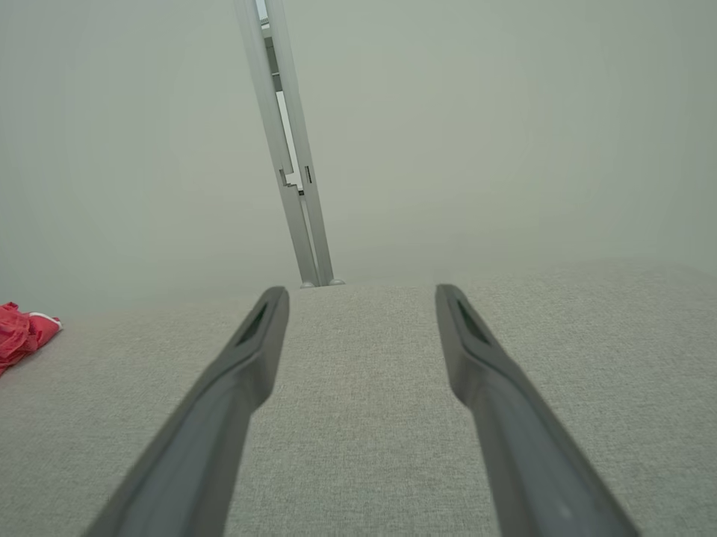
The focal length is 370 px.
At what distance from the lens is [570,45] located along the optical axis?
0.63m

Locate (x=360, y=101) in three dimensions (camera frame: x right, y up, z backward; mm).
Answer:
(4, 317, -697)

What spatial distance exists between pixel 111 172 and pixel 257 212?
33.5 cm

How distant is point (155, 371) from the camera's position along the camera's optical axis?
1.252 feet

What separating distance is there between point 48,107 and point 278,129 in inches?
19.81

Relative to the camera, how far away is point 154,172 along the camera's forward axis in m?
0.78

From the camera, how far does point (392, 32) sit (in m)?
0.65

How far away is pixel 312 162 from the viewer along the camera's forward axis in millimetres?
750

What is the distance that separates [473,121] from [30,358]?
0.79 m

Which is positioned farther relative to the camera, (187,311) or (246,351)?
(187,311)

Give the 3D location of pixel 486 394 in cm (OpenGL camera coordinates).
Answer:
(2.7, -2.6, -7.8)

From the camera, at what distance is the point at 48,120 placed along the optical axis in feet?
2.47

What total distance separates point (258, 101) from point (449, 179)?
1.337 feet

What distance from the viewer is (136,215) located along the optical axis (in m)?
0.82

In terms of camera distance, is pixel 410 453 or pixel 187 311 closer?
pixel 410 453

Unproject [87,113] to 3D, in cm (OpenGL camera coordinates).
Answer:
(-56.8, 32.5, -74.2)

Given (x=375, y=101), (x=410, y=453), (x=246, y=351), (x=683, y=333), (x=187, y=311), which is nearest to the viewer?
(x=246, y=351)

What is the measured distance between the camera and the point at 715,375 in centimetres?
28.3

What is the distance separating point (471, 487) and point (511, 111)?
25.85 inches

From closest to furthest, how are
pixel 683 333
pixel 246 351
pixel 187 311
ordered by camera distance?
pixel 246 351, pixel 683 333, pixel 187 311

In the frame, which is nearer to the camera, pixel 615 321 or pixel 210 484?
pixel 210 484

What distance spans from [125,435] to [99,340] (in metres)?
0.22

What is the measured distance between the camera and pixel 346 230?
0.80 metres
